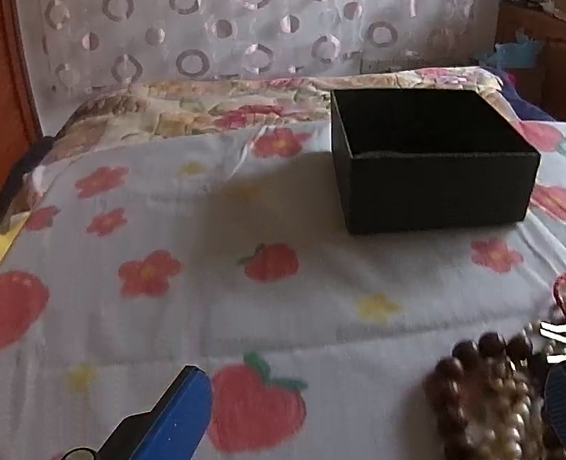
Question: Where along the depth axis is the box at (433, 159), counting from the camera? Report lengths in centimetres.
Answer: about 24.7 cm

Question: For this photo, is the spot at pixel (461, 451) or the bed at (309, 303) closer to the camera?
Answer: the spot at pixel (461, 451)

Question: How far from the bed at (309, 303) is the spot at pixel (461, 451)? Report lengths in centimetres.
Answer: about 11.6 cm

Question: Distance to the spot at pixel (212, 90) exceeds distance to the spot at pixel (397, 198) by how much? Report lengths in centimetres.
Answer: about 107.6 cm

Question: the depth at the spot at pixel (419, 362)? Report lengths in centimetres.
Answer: about 19.8 cm

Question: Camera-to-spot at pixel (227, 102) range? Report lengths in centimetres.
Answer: about 128.0 cm

